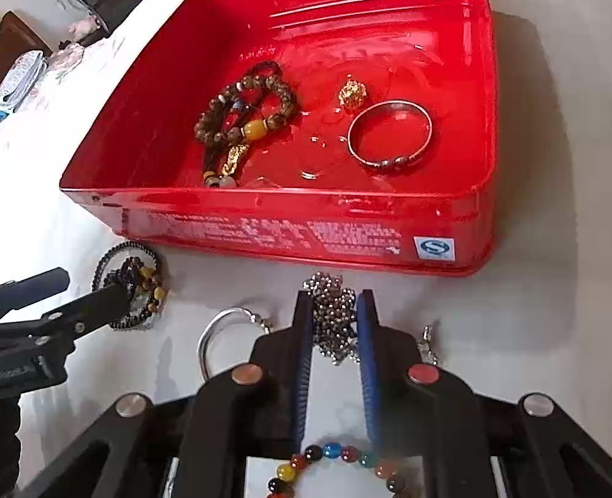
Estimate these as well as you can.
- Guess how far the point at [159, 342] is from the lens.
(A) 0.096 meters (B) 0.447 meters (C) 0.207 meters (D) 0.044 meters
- C
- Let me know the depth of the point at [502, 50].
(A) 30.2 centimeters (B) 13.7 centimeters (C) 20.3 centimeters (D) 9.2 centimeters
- C
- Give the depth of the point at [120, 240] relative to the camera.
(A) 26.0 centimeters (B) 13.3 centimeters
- A
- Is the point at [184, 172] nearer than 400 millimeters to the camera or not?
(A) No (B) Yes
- B
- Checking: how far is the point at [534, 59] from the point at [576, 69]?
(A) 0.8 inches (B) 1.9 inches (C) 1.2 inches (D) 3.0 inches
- C
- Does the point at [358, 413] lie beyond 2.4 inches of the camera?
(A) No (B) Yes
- B
